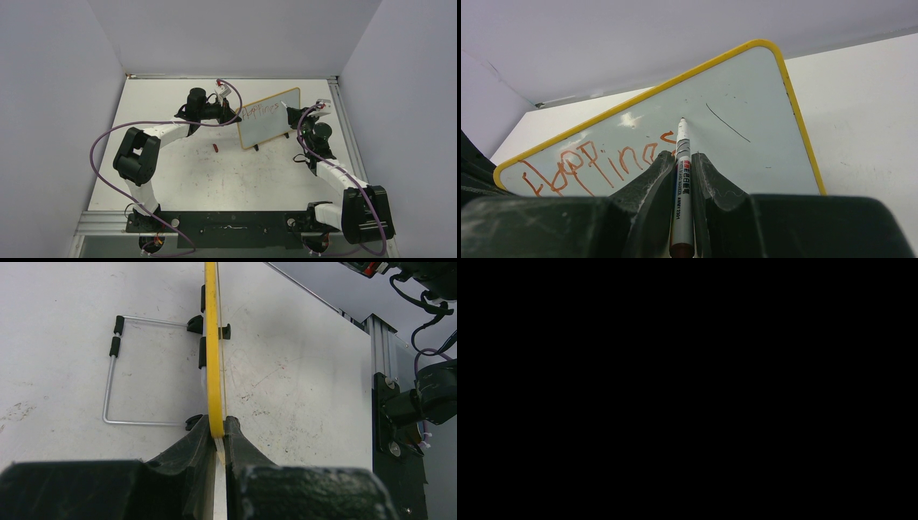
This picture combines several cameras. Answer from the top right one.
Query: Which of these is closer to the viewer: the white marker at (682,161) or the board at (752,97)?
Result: the white marker
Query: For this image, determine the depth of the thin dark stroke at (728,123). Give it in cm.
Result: approx. 21 centimeters
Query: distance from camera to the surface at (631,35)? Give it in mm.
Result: approx. 537 millimeters
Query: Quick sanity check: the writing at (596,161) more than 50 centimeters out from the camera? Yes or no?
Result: no
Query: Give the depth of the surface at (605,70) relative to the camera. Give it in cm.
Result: approx. 65 centimeters
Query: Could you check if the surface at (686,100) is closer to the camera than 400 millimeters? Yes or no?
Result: yes
